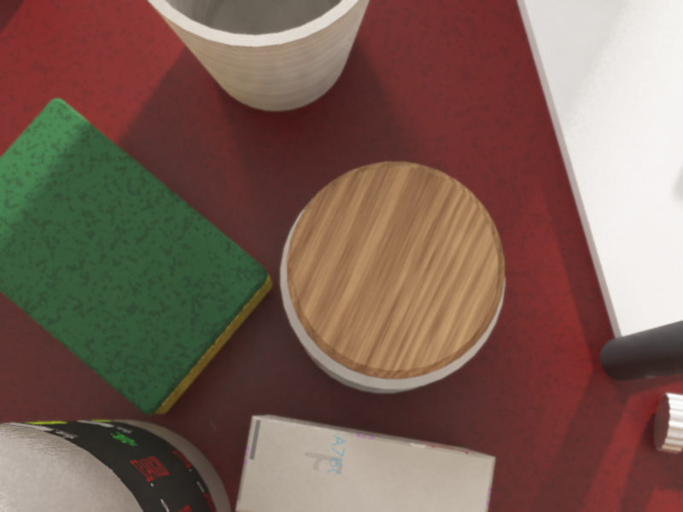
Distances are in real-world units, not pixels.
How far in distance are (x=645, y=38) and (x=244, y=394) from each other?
7.31 inches

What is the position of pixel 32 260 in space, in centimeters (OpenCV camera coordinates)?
(-9.9, 0.2, 37.6)

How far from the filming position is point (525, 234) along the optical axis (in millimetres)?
408

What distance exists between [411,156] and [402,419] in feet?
0.30

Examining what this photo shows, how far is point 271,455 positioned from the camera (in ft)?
1.03

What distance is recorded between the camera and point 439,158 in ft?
1.35

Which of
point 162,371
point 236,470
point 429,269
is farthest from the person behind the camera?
point 236,470

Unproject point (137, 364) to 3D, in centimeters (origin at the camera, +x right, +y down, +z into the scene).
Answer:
(-6.5, 3.5, 37.1)

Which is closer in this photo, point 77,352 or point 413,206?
point 413,206

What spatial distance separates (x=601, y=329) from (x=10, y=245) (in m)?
0.20

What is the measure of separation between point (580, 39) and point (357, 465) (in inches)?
7.05

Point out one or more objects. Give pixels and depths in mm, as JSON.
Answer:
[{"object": "jar", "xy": [393, 276], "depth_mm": 311}, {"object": "box", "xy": [357, 471], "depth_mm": 314}]

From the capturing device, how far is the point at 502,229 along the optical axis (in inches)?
16.07

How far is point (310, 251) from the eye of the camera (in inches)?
12.29

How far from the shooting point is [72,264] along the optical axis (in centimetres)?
37.6

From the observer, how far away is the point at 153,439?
342 millimetres

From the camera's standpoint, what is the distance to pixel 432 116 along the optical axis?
41.4 cm
